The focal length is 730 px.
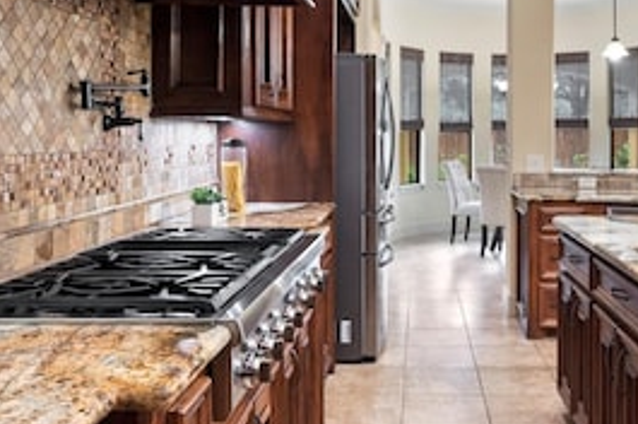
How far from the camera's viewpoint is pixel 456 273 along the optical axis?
690 cm

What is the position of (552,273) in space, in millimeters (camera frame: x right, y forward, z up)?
(1515, 4599, -391)

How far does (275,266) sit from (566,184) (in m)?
3.33

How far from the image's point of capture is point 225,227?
9.56ft

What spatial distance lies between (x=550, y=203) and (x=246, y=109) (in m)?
2.56

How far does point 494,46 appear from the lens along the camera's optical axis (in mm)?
9393

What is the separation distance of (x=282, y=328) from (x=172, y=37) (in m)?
1.38

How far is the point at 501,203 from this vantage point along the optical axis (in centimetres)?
683

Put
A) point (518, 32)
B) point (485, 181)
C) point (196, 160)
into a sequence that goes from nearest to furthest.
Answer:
point (196, 160) → point (518, 32) → point (485, 181)

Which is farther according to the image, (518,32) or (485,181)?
(485,181)

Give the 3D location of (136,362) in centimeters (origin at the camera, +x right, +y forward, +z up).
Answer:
(-28, 123, -23)

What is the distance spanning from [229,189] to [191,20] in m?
0.93

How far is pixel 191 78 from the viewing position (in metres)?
2.90

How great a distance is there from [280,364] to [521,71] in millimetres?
3559

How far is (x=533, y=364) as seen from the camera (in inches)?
162

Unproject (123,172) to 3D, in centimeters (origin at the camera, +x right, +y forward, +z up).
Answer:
(-67, 270, 15)

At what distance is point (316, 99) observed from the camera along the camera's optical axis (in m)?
3.87

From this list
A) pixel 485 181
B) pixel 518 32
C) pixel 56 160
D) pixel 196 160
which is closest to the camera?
pixel 56 160

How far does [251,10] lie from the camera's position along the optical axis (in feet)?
9.61

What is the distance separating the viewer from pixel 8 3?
1.94 meters

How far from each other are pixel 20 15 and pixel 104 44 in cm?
50

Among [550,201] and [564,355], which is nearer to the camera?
[564,355]

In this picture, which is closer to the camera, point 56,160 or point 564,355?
point 56,160
